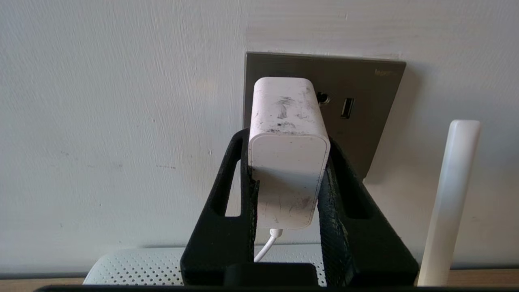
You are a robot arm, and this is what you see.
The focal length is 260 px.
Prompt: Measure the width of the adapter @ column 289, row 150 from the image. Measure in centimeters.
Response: It's about 3.0 cm across.

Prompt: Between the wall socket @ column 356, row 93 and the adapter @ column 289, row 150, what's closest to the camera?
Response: Pretty sure it's the adapter.

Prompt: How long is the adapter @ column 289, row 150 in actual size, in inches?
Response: It measures roughly 2.8 in.

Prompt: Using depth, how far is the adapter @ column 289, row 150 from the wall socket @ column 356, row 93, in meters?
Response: approx 0.071 m

